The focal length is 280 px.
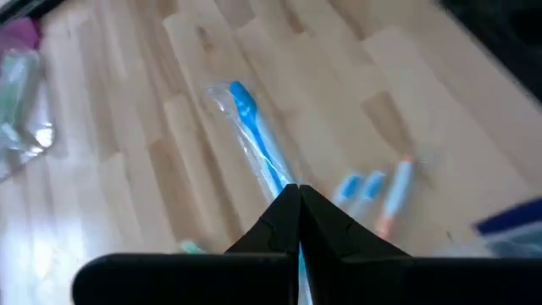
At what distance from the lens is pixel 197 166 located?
0.350 meters

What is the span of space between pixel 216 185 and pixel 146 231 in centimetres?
11.0

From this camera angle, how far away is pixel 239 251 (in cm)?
6.0

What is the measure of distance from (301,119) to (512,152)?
0.207 m

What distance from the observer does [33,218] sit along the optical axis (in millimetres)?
411

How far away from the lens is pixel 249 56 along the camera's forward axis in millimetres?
370

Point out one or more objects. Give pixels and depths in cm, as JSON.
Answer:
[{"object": "blue toothbrush", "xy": [255, 127], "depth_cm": 33.9}]

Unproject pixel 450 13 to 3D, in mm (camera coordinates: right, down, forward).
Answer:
(197, -157, 301)

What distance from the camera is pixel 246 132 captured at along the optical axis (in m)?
0.341

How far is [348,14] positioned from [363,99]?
11.9 centimetres

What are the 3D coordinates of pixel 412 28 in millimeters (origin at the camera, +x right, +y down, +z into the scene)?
(160, -146, 313)

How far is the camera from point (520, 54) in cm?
26.7

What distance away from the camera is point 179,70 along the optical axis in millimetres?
400

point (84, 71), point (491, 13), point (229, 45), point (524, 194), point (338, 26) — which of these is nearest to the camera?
point (524, 194)

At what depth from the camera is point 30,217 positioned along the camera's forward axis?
0.413 meters

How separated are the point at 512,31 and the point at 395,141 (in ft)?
0.514

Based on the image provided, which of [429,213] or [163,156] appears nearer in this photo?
[429,213]

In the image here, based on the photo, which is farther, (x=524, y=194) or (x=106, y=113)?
(x=106, y=113)
